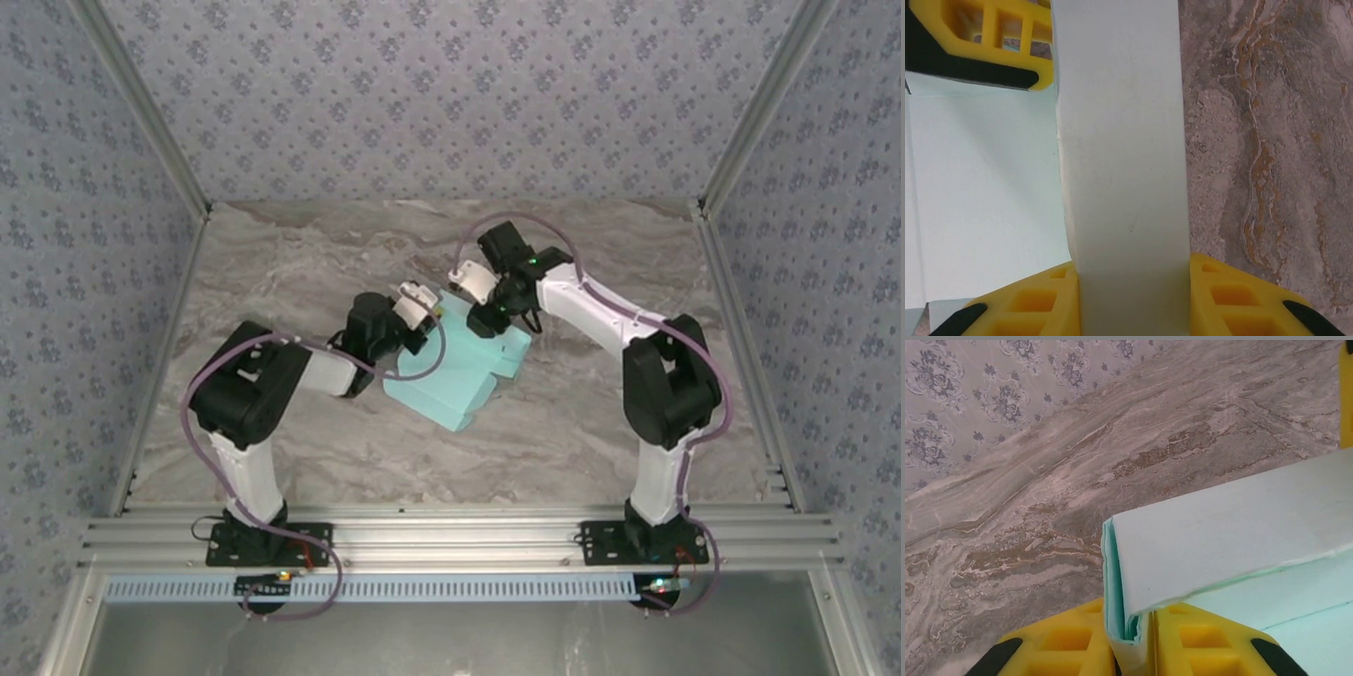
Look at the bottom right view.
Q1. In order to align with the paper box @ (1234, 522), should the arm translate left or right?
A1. Right

